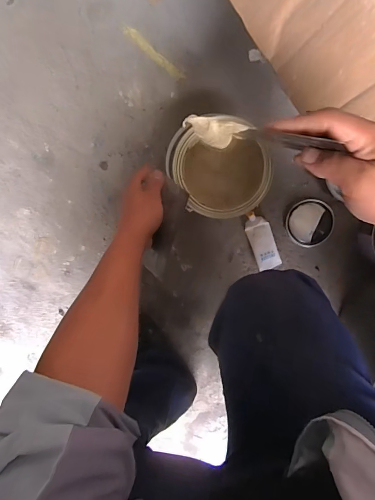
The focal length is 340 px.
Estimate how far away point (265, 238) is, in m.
0.68
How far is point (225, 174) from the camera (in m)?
0.54
